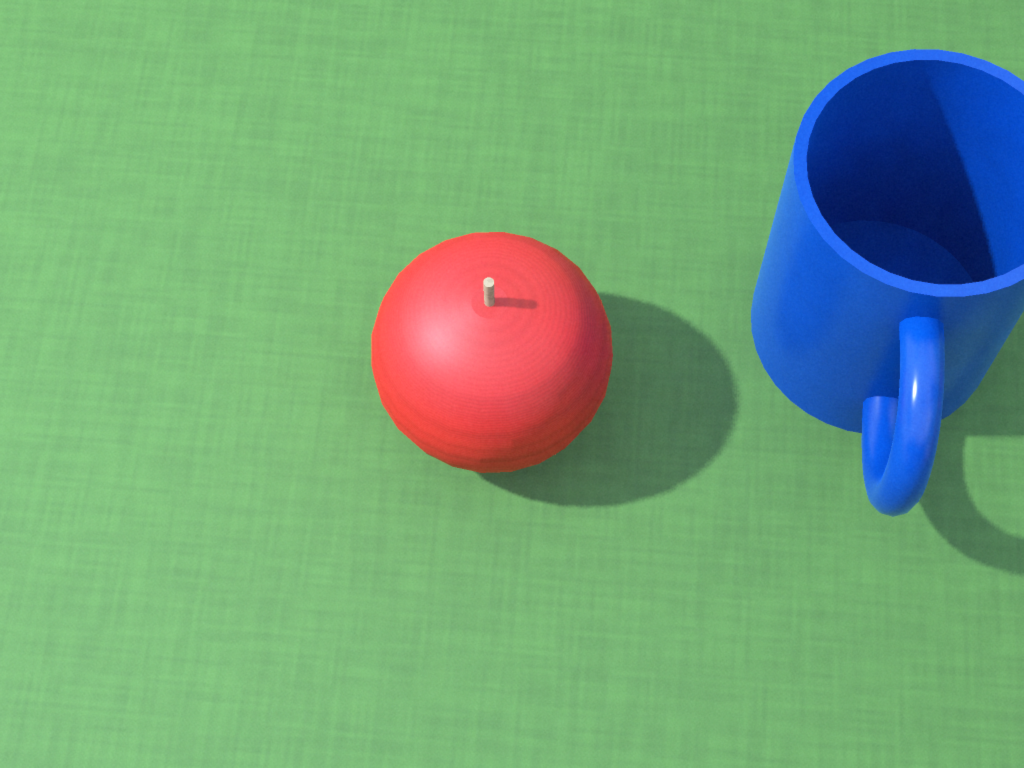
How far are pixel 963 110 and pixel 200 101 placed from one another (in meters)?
0.215

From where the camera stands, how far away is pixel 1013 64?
49.1 centimetres

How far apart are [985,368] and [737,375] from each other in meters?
0.064

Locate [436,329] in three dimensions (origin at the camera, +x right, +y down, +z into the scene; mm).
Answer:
(-18, -13, 399)

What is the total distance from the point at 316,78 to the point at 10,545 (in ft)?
0.523

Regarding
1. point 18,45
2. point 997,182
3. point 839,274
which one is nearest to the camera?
point 839,274

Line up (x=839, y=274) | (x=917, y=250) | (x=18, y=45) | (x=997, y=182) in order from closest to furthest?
(x=839, y=274) < (x=997, y=182) < (x=917, y=250) < (x=18, y=45)

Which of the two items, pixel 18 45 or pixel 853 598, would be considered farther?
pixel 18 45

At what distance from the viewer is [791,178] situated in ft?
1.273

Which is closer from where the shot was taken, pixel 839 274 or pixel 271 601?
pixel 839 274

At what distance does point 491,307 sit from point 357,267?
0.079 metres

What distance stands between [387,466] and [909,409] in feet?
0.458

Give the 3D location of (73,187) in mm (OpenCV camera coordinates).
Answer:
(-124, -56, 477)

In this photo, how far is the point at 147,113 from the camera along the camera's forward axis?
487 mm

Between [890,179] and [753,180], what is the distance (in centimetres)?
4.4

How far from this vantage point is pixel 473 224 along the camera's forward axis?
0.471 metres

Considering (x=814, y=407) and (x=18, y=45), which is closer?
(x=814, y=407)

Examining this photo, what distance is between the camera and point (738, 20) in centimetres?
49.8

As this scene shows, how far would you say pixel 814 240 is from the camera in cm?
38.2

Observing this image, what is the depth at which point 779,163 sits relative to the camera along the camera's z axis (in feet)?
1.569

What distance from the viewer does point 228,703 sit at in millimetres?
417

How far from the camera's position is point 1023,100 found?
393 millimetres

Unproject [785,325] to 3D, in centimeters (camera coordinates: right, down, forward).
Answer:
(6.9, -1.5, 42.3)
